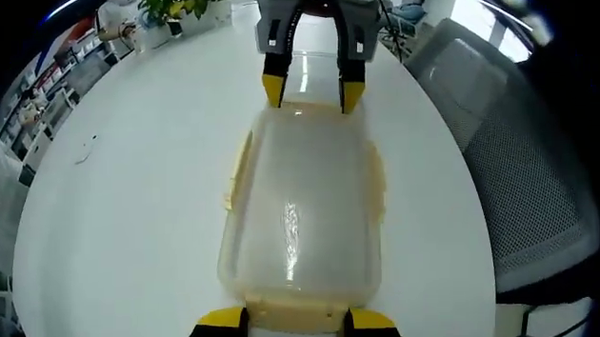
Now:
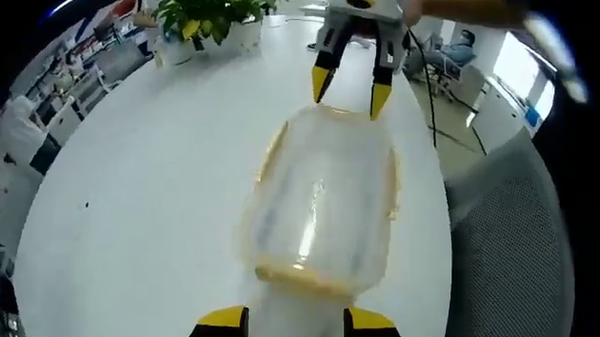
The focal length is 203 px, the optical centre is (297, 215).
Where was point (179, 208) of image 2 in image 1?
[200, 88]
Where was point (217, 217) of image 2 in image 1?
[237, 81]
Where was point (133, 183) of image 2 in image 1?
[146, 99]
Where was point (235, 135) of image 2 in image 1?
[235, 53]
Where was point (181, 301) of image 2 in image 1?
[212, 129]
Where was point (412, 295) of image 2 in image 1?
[408, 105]
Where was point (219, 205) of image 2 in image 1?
[236, 77]
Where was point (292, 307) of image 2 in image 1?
[318, 106]
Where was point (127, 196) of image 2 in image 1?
[141, 108]
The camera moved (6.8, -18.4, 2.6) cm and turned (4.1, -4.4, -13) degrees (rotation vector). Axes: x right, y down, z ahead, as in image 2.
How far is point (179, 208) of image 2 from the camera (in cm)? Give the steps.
Match in image 1: (200, 88)
Lens distortion: too large to triangulate
Depth ~ 22.2 cm
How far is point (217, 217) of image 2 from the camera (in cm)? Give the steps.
Match in image 1: (237, 81)
Lens distortion: too large to triangulate
Depth ~ 21.8 cm
